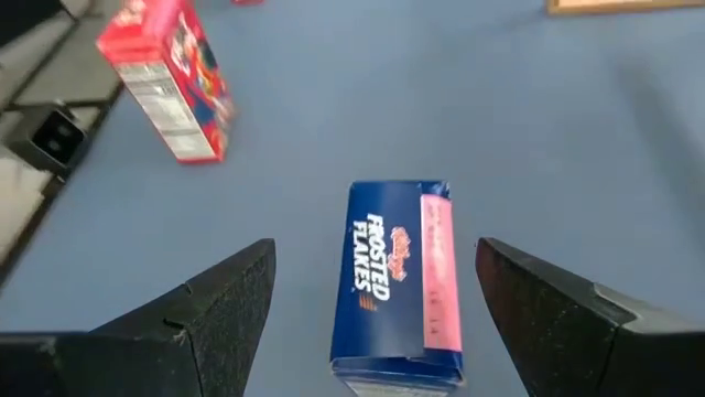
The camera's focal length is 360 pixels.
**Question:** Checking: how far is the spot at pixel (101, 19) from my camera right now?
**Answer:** Close to 51 cm.

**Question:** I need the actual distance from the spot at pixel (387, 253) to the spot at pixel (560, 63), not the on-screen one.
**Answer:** My estimate is 32 cm.

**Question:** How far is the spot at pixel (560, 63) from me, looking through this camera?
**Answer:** I'd estimate 34 cm.

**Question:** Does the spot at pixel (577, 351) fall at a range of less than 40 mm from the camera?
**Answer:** No

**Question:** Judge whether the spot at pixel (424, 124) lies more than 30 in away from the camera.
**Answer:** No

